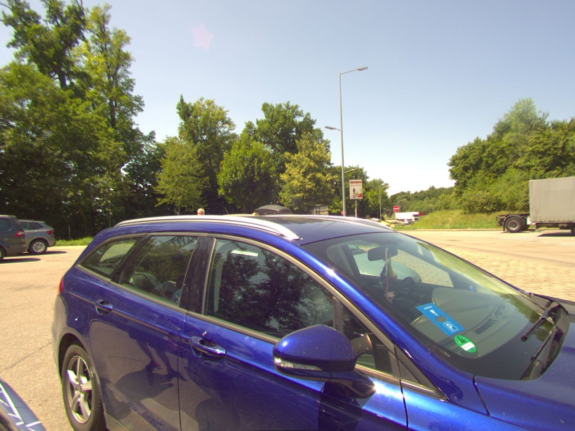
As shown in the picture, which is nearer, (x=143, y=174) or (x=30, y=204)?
(x=30, y=204)

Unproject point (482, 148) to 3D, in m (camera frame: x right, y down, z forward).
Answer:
(25.47, -8.54, 46.67)

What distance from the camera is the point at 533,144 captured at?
124ft

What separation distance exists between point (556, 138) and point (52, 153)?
143 feet

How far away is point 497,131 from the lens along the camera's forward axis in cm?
4873

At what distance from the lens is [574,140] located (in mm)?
36157

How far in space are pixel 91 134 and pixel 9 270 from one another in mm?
23411

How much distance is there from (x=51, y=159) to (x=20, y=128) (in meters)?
3.62

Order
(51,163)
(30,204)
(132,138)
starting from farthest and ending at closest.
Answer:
(132,138) → (51,163) → (30,204)

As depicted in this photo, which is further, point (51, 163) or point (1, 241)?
point (51, 163)

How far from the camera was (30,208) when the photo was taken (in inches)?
1053

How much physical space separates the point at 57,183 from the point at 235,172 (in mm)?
15186

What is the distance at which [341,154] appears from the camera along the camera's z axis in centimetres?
2710

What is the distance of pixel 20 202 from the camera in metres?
25.2

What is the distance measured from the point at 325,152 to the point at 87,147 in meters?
18.1

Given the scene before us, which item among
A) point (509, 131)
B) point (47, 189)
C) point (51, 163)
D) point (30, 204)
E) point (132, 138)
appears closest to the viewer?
point (47, 189)

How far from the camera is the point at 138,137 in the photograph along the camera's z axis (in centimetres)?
4301

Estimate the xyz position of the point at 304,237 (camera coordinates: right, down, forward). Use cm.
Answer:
(12, 15, 251)

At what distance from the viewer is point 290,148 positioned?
73680mm

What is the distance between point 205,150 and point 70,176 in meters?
19.4

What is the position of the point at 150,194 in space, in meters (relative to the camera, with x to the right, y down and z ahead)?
(-14.58, -2.14, 38.23)

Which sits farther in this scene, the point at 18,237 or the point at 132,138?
the point at 132,138

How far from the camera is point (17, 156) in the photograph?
23.8 meters
